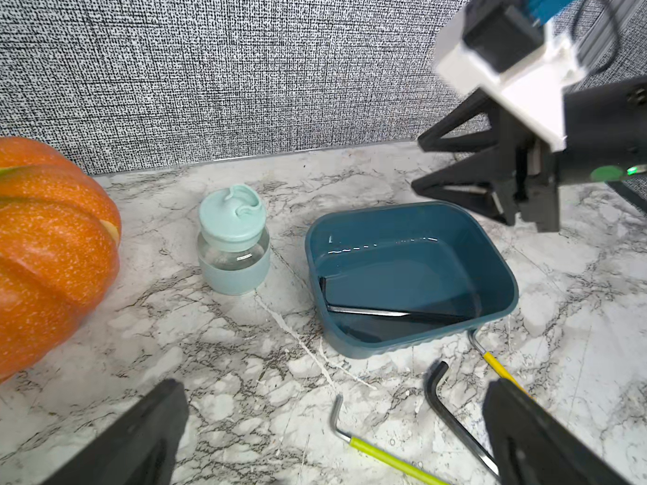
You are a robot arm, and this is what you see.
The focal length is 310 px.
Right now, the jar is 22.7cm from the gripper tips.
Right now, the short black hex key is 30.4cm from the gripper tips.
